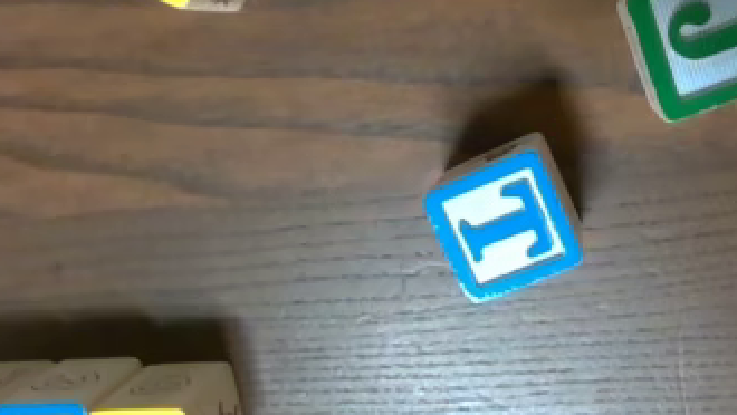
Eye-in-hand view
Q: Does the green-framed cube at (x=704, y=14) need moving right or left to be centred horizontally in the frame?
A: Left
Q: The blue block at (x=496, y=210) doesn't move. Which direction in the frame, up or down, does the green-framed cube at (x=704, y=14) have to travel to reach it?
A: Down
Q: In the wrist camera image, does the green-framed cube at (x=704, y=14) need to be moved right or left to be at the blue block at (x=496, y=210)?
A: Left
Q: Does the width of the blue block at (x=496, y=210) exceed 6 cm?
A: No
